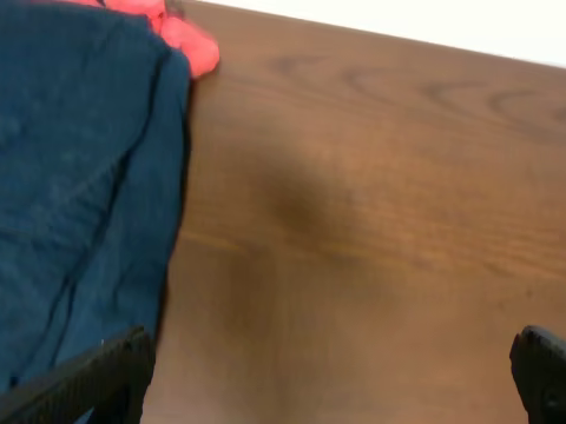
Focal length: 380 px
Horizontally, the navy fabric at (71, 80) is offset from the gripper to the left.
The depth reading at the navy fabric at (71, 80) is fourteen inches.
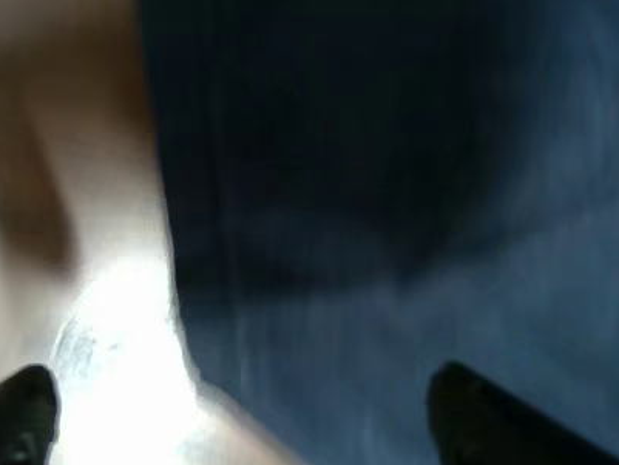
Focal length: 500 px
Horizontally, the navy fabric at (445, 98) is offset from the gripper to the right.
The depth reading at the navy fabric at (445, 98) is five inches.
